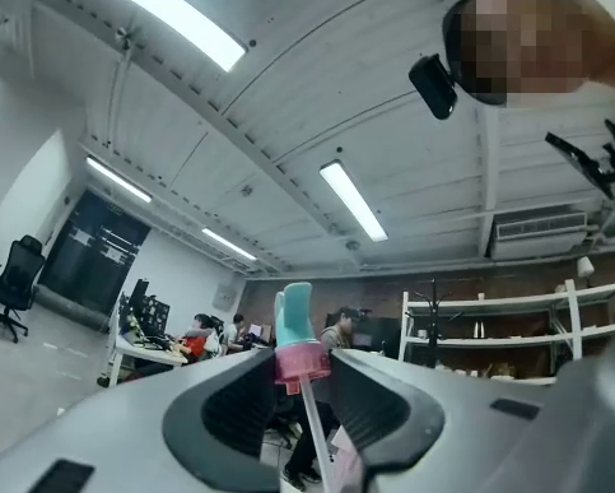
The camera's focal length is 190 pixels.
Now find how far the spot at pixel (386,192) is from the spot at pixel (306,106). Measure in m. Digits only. 1.27
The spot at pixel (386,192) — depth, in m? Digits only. 2.12
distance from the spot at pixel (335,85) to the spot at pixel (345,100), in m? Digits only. 0.14
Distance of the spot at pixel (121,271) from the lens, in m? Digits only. 3.31
